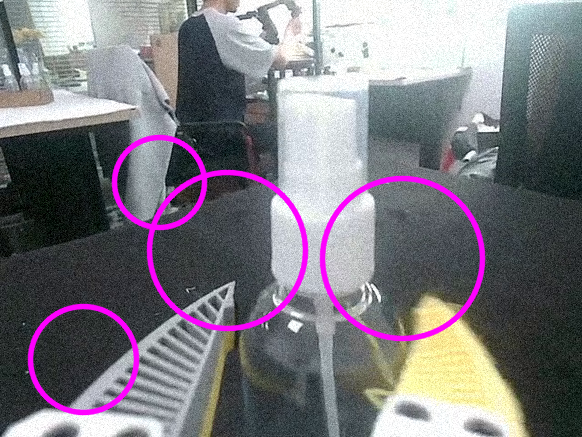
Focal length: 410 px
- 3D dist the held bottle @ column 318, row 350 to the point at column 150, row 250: 23.8 centimeters
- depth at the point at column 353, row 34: 248.7 centimeters
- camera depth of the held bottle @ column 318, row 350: 10.6 centimeters
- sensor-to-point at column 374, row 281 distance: 26.7 centimeters
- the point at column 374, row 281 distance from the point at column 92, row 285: 18.8 centimeters
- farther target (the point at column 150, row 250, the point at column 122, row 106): the point at column 122, row 106
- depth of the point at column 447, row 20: 218.7 centimeters
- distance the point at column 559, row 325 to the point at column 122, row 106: 131.2 centimeters
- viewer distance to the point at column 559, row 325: 22.0 centimeters
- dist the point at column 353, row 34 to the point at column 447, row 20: 54.0 centimeters
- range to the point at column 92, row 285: 27.9 centimeters
